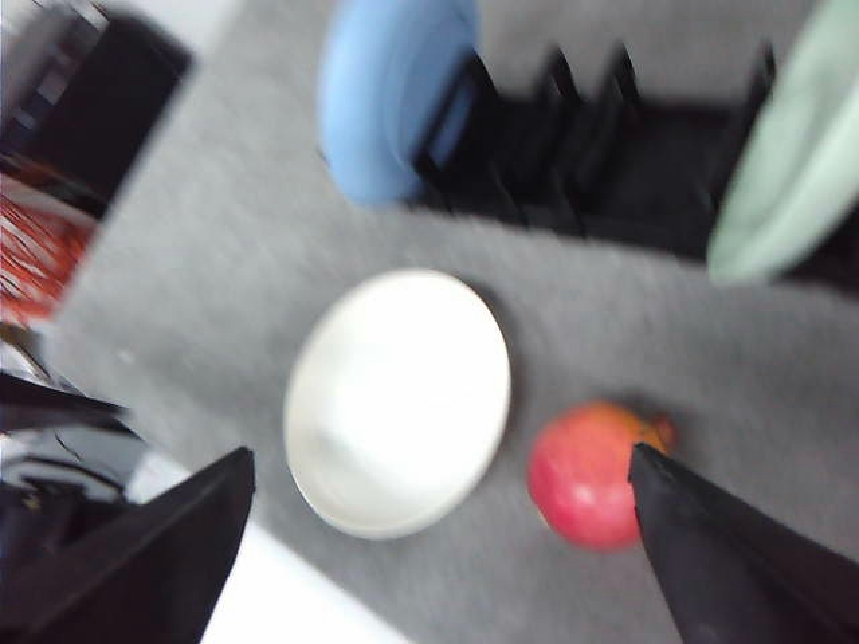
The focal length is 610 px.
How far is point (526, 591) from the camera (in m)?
0.376
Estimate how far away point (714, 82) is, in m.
0.434
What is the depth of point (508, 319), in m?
0.454
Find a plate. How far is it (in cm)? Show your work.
Position in the image: (399, 397)
Opposite edges: (397, 271), (397, 537)
Span in pixels = 537 - 271 = 266 px
True span ~ 20.5 cm
Depth = focal length * true span / span in pixels = 610 * 20.5 / 266 = 47.0 cm
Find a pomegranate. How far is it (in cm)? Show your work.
Position in the image: (587, 472)
Opposite edges: (567, 539), (619, 406)
Span in pixels = sqrt((619 - 567)**2 + (539 - 406)**2) = 143 px
True span ~ 7.7 cm
Depth = focal length * true span / span in pixels = 610 * 7.7 / 143 = 32.8 cm
